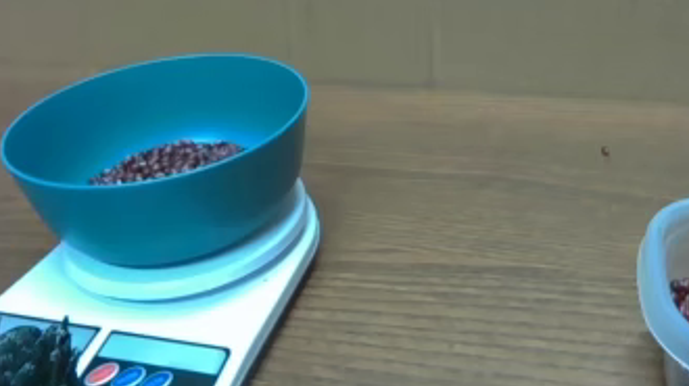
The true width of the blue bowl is 13.8 cm.
